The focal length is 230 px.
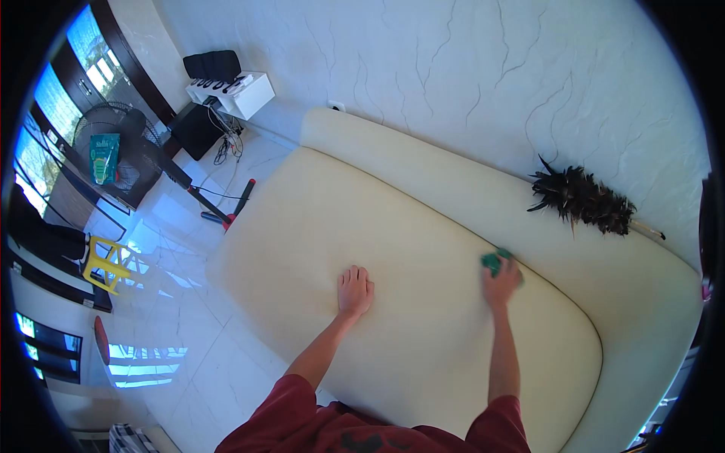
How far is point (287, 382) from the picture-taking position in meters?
0.32

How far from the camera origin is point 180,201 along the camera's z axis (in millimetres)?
1391

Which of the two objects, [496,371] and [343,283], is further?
[343,283]

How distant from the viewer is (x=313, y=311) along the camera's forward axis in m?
0.67

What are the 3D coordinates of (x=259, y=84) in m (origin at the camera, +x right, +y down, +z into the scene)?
(-0.463, -0.664, 0.811)

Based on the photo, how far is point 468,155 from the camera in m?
0.64

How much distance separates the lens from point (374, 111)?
2.369 ft

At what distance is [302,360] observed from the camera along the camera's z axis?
1.289ft

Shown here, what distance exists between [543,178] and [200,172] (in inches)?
77.01

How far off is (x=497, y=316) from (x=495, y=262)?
156 millimetres

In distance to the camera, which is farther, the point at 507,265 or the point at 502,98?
the point at 507,265

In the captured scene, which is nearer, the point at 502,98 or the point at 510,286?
the point at 502,98

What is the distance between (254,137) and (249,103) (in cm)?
59.3

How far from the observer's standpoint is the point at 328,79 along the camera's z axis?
69.1 centimetres

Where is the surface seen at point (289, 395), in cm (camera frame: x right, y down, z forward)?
(-11.5, 25.4, 28.1)

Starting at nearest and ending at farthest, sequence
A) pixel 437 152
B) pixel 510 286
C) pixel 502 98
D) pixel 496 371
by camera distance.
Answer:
pixel 496 371, pixel 502 98, pixel 510 286, pixel 437 152

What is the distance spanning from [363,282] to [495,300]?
14.10 inches

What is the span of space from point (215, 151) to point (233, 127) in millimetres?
231

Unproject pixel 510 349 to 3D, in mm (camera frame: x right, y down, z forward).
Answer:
(333, 267, 397)

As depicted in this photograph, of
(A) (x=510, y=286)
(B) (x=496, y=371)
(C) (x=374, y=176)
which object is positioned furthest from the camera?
(C) (x=374, y=176)

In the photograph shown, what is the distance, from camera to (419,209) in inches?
27.66

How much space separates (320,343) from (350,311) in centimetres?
14.0

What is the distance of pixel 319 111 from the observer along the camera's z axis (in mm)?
817
